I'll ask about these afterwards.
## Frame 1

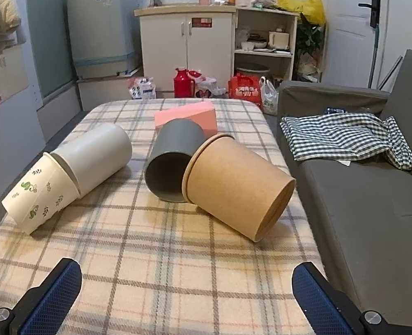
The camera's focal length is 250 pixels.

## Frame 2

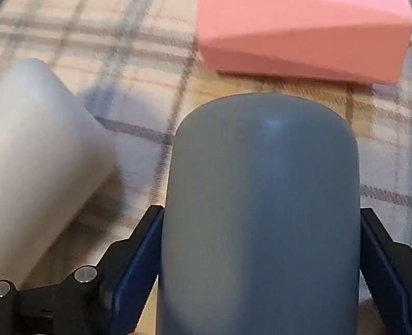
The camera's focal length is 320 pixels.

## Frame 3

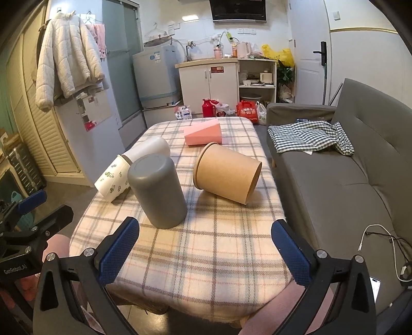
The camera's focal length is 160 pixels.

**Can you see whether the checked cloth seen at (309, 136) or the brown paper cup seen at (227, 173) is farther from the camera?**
That would be the checked cloth.

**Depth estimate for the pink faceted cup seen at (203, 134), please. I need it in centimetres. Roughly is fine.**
The depth is 40 centimetres.

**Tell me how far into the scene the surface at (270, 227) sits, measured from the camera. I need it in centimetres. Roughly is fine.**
It's about 22 centimetres away.

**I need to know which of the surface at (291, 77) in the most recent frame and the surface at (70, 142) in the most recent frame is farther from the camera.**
That would be the surface at (291, 77) in the most recent frame.

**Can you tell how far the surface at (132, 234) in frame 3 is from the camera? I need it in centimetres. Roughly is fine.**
Around 10 centimetres.

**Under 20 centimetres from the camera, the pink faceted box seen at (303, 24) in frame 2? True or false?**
True

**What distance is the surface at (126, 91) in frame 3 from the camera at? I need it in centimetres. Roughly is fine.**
Around 158 centimetres.

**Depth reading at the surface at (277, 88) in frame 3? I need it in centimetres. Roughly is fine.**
I'd say 177 centimetres.

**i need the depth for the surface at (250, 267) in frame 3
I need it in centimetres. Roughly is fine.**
About 18 centimetres from the camera.

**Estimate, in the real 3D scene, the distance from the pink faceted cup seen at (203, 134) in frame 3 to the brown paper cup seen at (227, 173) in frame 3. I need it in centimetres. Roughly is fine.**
I get 20 centimetres.

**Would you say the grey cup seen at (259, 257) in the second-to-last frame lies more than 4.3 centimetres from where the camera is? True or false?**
True

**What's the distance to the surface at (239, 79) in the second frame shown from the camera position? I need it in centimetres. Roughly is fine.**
Its depth is about 17 centimetres.

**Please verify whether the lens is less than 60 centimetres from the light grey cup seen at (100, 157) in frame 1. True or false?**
True

